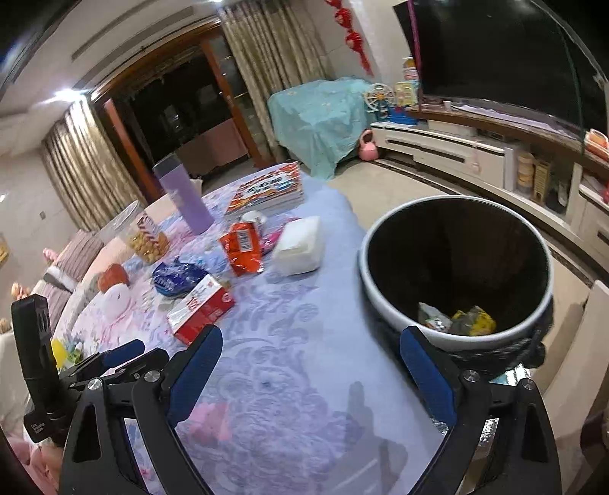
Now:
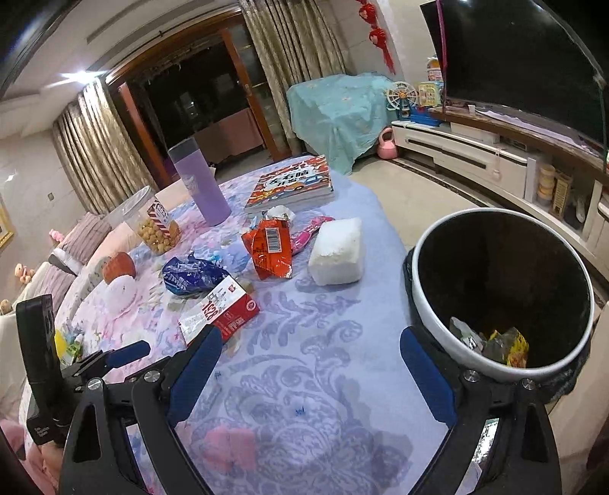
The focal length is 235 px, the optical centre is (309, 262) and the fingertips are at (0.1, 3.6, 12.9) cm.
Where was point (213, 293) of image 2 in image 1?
[195, 290]
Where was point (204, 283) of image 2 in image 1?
[189, 282]
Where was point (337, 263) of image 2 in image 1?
[294, 255]
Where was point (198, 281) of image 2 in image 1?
[184, 282]
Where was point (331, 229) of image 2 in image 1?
[293, 227]
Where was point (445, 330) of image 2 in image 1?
[390, 307]
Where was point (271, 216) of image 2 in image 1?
[245, 220]
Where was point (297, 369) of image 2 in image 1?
[265, 349]
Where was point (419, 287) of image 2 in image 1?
[367, 270]
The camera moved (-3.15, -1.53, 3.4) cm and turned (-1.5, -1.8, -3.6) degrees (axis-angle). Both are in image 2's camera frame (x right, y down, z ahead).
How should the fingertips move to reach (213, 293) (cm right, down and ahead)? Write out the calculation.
Same point in image 1: (195, 290)
Lens distortion: small
Without the rotation = (195, 290) rotated by (1.5, 1.8, 3.6) degrees = (203, 277)
Shift in y = 277 - 293 = -16 px
Pixels from centre = 277 - 262 = 15 px
Depth = (focal length * move down - pixels from centre * move ahead) / shift = (235 * (-1.53) - 15 * 3.4) / (-16) = (-359.55 - 51) / (-16) = -410.55 / (-16) = 25.7 cm
Right of the camera ≈ -11.3 cm
Down from the camera ≈ 3.7 cm
From the fingertips = (right, down, depth) - fingertips = (-11.3, 3.7, 25.7) - (0.1, 3.6, 12.9) = (-11.4, 0.1, 12.8) cm
Between the fingers? no
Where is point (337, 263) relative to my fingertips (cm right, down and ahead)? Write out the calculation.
Same point in image 1: (294, 255)
Lens distortion: small
Without the rotation = (294, 255) rotated by (1.5, 1.8, 3.6) degrees = (302, 248)
Shift in x = 302 - 337 = -35 px
Pixels from centre = 302 - 309 = -7 px
Depth = (focal length * move right - pixels from centre * move ahead) / shift = (235 * (-3.15) - (-7) * 3.4) / (-35) = (-740.25 - (-23.8)) / (-35) = -716.45 / (-35) = 20.5 cm
Right of the camera = (x - centre x) * depth / focal length = (337 - 309) * 20.5 / 235 = 2.4 cm
Down from the camera = (y - centre y) * depth / focal length = (263 - 262) * 20.5 / 235 = 0.1 cm
From the fingertips = (right, down, depth) - fingertips = (2.4, 0.1, 20.5) - (0.1, 3.6, 12.9) = (2.3, -3.5, 7.6) cm
Between the fingers? no
